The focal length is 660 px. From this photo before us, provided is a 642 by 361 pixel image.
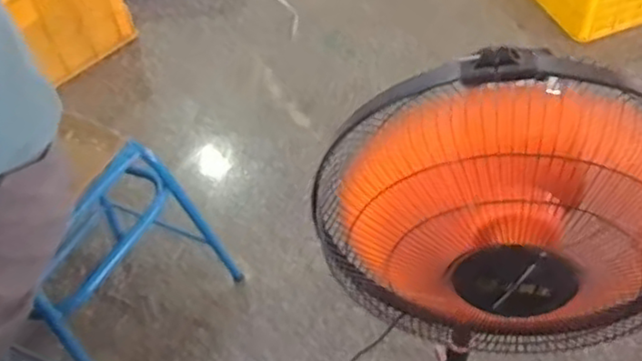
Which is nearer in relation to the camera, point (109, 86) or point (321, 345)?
point (321, 345)

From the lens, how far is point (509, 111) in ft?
1.323

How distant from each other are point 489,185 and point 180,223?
1.331 m

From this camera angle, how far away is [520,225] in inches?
19.97

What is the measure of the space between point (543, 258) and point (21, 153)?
30.61 inches

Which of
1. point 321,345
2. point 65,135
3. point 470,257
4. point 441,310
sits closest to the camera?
point 470,257

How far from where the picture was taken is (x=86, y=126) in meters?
1.317

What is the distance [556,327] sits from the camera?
0.629 metres

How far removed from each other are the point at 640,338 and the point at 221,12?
1724mm

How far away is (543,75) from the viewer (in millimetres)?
404

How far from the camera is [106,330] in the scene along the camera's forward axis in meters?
1.619

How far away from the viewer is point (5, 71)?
3.133 feet

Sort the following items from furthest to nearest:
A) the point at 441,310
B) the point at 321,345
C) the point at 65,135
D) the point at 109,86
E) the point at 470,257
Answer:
1. the point at 109,86
2. the point at 321,345
3. the point at 65,135
4. the point at 441,310
5. the point at 470,257

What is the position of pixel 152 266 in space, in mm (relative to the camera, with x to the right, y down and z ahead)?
(-397, 216, 1708)

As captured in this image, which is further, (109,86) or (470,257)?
(109,86)

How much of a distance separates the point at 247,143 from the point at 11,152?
1.006 meters

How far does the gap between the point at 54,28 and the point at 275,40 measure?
654mm

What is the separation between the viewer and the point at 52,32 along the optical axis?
81.71 inches

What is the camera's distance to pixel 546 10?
7.486ft

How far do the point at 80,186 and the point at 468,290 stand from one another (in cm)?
88.2

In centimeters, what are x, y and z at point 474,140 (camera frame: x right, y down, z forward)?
(10.0, -2.6, 41.5)

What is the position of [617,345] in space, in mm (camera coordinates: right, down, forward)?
(711, 396, 1455)

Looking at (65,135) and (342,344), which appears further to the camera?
(342,344)
